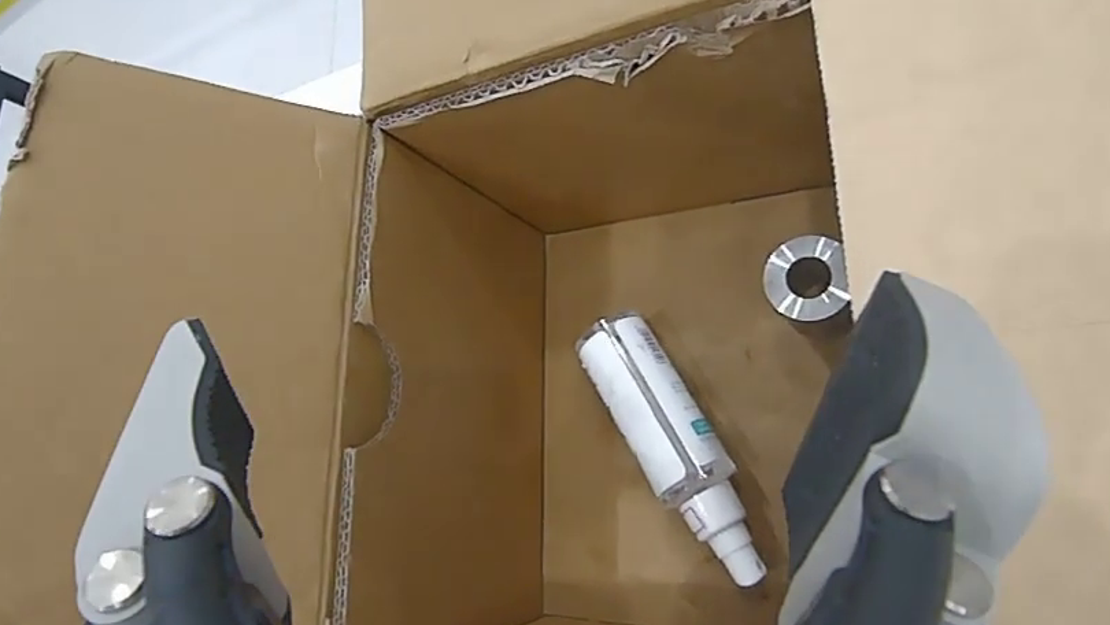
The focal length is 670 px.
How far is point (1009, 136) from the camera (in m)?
0.174
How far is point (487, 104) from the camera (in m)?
0.287
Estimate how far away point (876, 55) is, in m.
0.197
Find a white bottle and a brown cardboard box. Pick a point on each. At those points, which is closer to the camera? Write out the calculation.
White bottle: at (665, 439), depth ≈ 31.3 cm
Brown cardboard box: at (1079, 214), depth ≈ 16.2 cm
Comparison: 16.2 < 31.3
Closer: brown cardboard box
